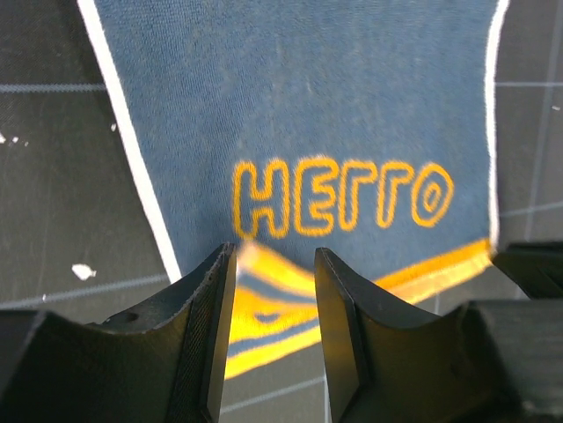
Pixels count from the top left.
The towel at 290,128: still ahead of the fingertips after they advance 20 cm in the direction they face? Nope
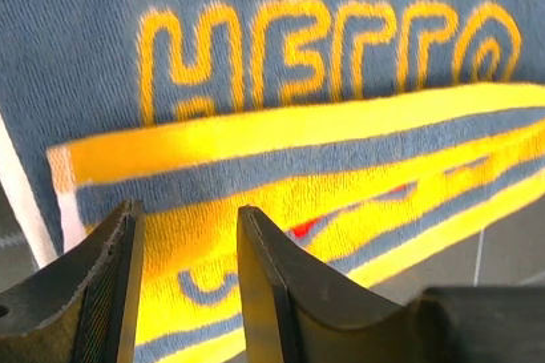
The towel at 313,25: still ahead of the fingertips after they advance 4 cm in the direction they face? Yep
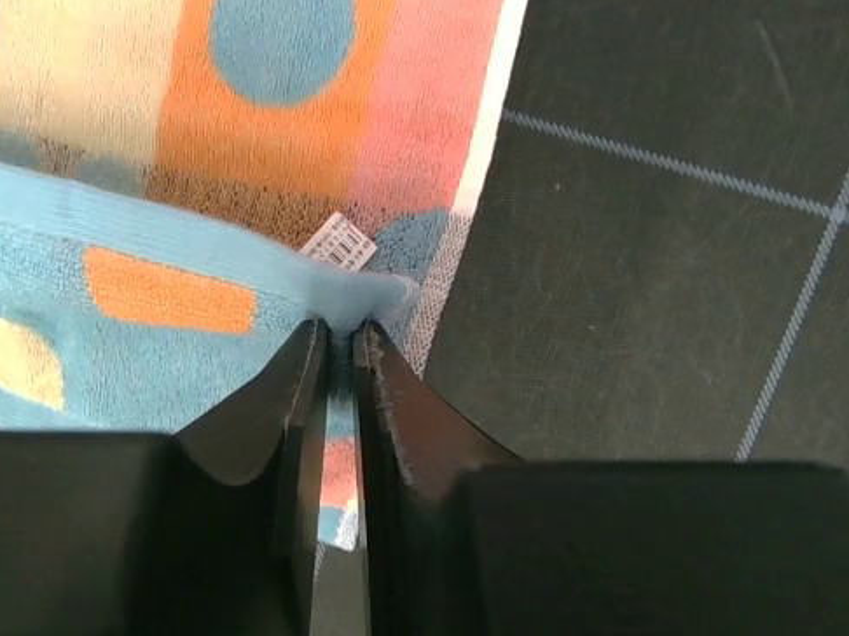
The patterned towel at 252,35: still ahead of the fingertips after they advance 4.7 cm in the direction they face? Yep
